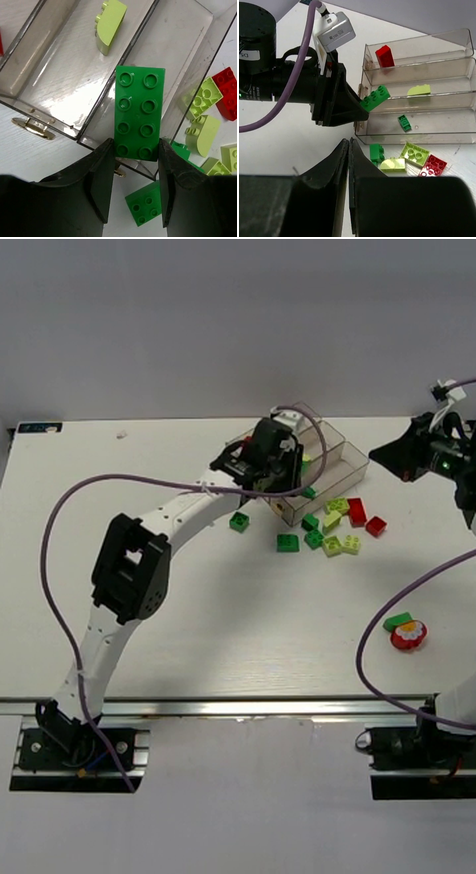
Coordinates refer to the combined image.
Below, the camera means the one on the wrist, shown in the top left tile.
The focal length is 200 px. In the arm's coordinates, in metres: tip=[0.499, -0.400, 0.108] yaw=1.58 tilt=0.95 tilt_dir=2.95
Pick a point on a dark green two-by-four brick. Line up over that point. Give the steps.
Dark green two-by-four brick: pixel (139, 112)
Going straight down, the gripper lands at: (136, 143)
Error right in the picture ≈ -0.003 m
Error up in the picture ≈ 0.022 m
Picture right, in the arm's axes = (cos(yaw), sin(yaw)) = (cos(1.58), sin(1.58)) = (-0.009, 1.000)
Picture up, in the arm's axes = (-sin(yaw), cos(yaw)) = (-1.000, -0.009)
Move = error right × picture right + error up × picture up = -0.003 × (-0.009, 1.000) + 0.022 × (-1.000, -0.009) = (-0.022, -0.003) m
Goal = tip + move = (0.499, -0.400) + (-0.022, -0.003) = (0.477, -0.403) m
Distance to move = √((-0.022)² + (-0.003)²) = 0.022 m
Lined up before the move (within 0.02 m)? 0.022 ≥ 0.02, so no
